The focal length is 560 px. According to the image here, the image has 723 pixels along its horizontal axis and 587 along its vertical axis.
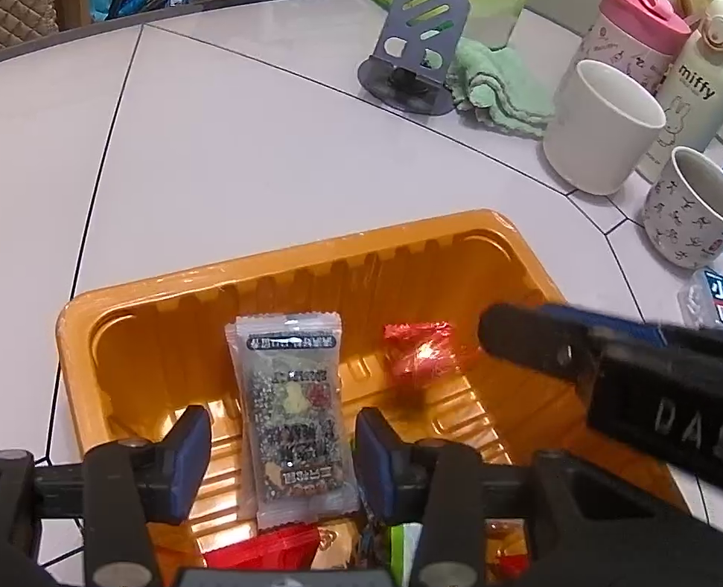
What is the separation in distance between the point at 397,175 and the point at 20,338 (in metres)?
0.262

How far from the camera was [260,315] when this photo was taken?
8.90 inches

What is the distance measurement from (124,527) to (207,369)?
0.545ft

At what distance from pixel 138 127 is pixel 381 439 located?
31.2 centimetres

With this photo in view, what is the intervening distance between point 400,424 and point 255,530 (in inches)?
3.45

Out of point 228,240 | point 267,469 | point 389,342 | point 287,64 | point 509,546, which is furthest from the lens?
point 287,64

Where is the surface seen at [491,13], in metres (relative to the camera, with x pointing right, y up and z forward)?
(0.134, 0.271, 0.485)

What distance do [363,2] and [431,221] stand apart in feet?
1.336

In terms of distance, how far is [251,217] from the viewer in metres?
0.322

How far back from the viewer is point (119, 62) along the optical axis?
0.388 meters

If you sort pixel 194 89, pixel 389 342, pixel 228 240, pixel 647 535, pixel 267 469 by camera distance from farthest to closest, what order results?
pixel 194 89 → pixel 228 240 → pixel 389 342 → pixel 267 469 → pixel 647 535

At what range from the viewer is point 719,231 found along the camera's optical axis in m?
0.352

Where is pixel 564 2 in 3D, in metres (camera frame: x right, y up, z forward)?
(0.467, 0.628, 1.045)

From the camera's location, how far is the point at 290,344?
8.61 inches

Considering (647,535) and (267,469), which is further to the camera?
(267,469)

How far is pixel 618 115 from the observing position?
35.8cm

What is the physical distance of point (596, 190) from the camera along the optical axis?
41.7 centimetres

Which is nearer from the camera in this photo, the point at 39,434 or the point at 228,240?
the point at 39,434

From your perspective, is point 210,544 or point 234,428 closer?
point 210,544

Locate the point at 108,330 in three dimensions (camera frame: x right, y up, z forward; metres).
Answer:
(-0.092, -0.014, 0.188)

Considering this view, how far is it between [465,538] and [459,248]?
8.12 inches

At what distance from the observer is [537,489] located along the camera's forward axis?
8.9cm

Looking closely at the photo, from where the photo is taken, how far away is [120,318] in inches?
7.53
